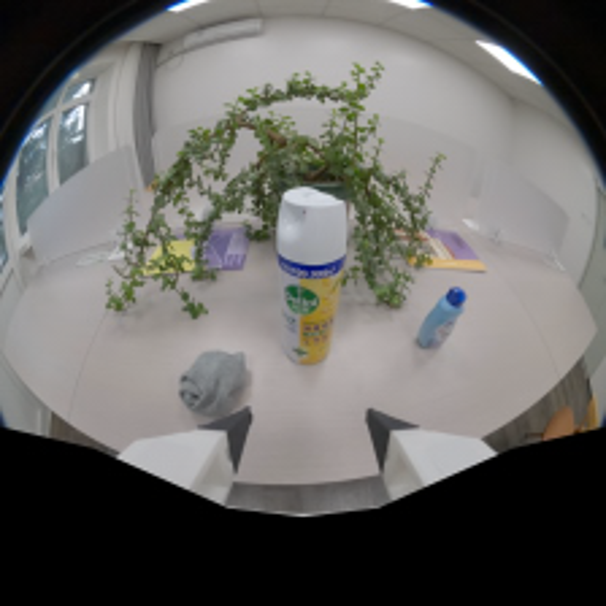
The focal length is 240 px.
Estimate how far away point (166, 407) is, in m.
0.253
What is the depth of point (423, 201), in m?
0.397
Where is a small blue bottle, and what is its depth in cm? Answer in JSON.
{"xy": [439, 320], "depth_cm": 28.2}
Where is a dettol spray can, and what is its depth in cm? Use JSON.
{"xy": [312, 225], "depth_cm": 17.5}
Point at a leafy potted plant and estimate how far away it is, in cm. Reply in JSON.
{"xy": [344, 163], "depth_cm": 31.3}
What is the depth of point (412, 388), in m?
0.282
